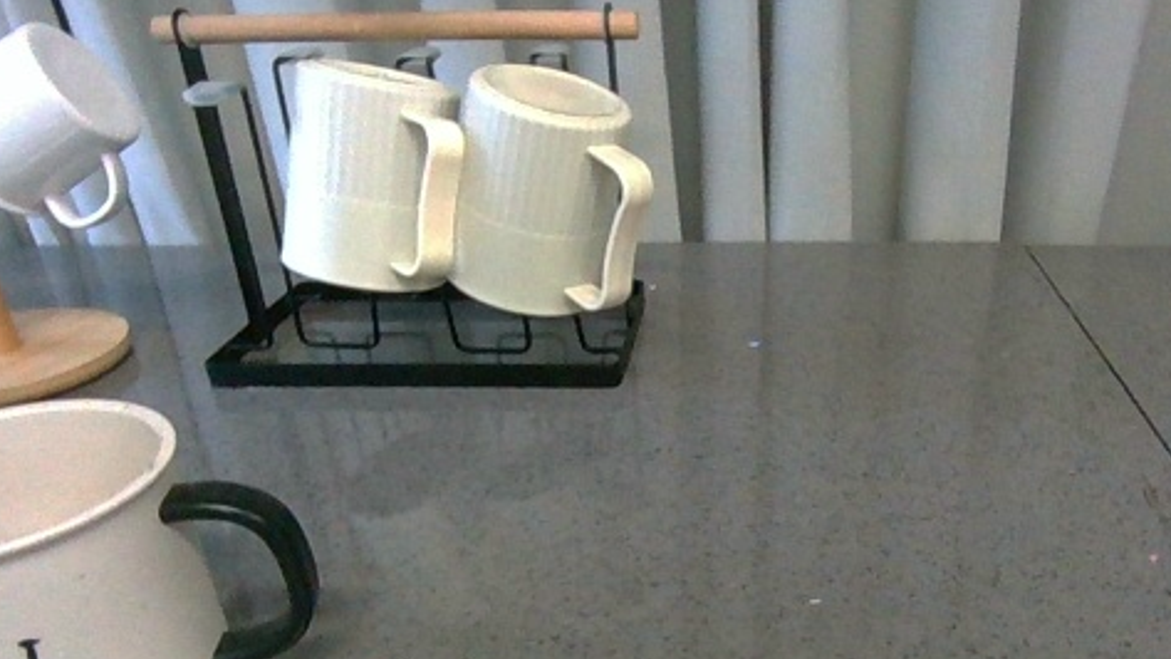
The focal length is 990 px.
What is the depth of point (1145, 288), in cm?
64.5
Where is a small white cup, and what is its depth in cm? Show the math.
Position in the image: (375, 139)
Edge pixels: (365, 288), (380, 68)
Size in the image = √((380 - 365)² + (288 - 68)²) = 221 px
Physical size ≈ 10.3 cm
Distance = focal length · physical size / size in the image = 990 · 10.3 / 221 = 46.1 cm
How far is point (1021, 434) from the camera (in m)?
0.47
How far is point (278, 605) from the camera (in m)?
0.37
